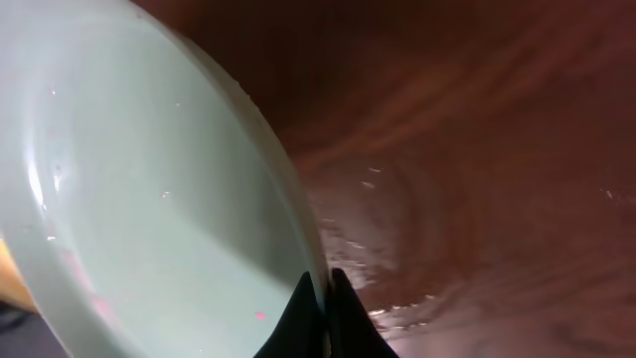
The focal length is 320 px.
Q: Where along the depth axis is the spot at [496, 30], counting from the camera?
A: 23.8cm.
Q: How far into the scene is the spot at [430, 16], counting from the camera?
A: 24.4cm.
Q: Is the camera more than 50cm away from the spot at [370, 247]?
A: No.
Q: What's the range from the camera to the spot at [392, 99]?
A: 25.5cm.
Q: How far off is the spot at [596, 123] from whoever took this picture?
A: 23.5cm.
Q: Depth reading at the spot at [230, 37]?
A: 26.9cm.
